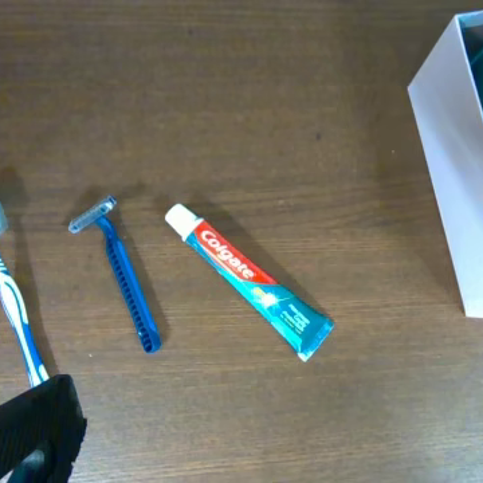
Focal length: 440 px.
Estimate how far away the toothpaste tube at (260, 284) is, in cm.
31.6
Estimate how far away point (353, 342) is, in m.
0.32
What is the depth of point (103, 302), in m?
0.32
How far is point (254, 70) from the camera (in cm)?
35.0
